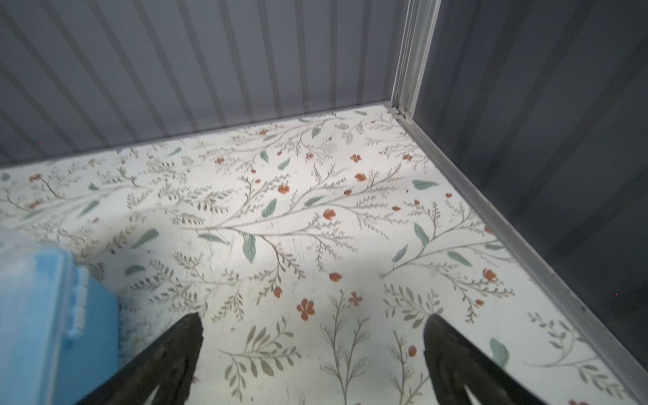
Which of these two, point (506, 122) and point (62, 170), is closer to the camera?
point (506, 122)

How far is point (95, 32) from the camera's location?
33.0cm

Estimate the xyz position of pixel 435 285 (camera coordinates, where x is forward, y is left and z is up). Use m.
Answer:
(0.211, -0.115, -0.076)

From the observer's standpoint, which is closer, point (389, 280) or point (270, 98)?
point (389, 280)

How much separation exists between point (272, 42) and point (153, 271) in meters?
0.359

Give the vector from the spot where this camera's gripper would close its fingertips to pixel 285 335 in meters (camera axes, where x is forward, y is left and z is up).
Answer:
(0.098, 0.021, -0.059)

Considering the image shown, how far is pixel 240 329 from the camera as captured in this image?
19.8 centimetres

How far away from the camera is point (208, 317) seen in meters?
0.207

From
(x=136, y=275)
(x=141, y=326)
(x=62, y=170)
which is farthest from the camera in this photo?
(x=62, y=170)

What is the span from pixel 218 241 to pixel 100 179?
249 mm

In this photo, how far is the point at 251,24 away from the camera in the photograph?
1.174 feet

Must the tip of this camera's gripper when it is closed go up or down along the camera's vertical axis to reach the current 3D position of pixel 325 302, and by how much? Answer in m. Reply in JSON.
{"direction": "down", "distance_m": 0.039}

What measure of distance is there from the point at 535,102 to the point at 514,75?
3.9 centimetres

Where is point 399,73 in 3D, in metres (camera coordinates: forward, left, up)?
(0.448, -0.173, 0.229)

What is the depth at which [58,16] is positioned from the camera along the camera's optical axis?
31.1 centimetres

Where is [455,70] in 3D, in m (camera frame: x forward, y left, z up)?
(0.343, -0.217, 0.180)

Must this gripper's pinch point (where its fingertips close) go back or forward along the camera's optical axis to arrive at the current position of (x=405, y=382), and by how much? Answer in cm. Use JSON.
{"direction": "forward", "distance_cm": 7.2}

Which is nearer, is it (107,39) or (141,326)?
(141,326)

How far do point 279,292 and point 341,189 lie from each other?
0.143m

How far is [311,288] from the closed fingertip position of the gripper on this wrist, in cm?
12.7

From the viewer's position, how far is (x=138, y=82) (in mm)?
382

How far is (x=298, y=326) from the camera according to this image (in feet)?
0.645

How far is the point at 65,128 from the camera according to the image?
1.342 ft

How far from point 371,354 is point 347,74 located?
42.5 centimetres

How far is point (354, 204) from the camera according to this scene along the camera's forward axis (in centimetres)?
28.2

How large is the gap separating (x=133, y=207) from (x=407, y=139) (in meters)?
0.406

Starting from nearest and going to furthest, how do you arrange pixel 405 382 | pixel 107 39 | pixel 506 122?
1. pixel 405 382
2. pixel 506 122
3. pixel 107 39
